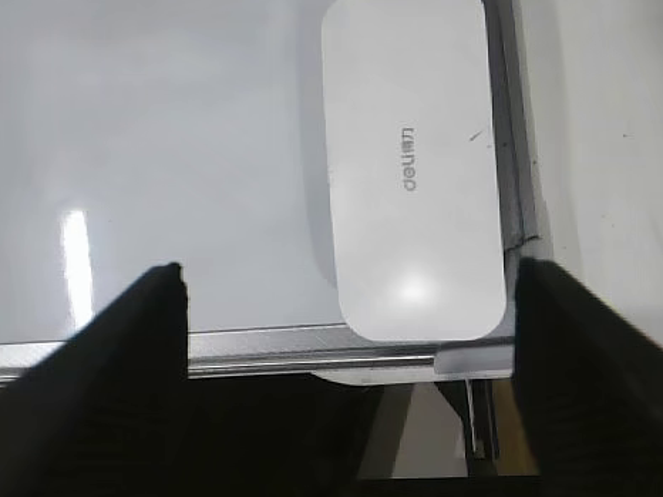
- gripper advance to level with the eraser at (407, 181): 0.135 metres.
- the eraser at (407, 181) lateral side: Right.
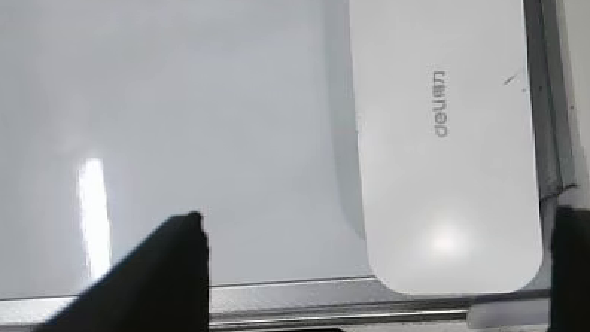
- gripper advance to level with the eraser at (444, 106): 0.138 metres.
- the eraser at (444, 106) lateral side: Right.
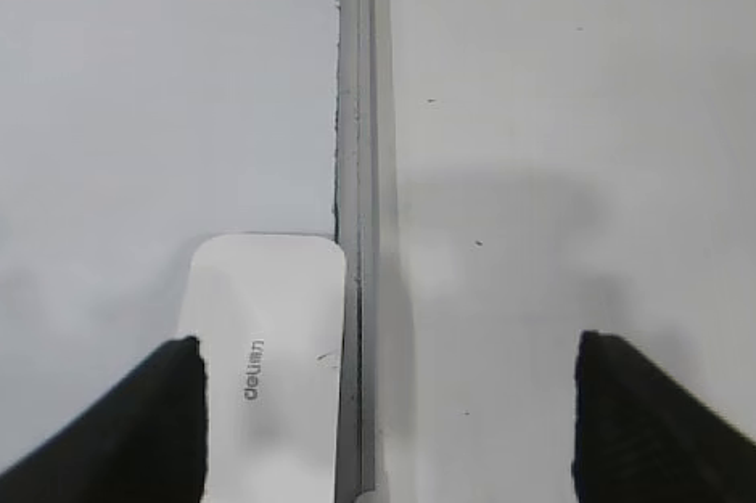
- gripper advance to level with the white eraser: 0.134 metres.
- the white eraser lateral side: Left.
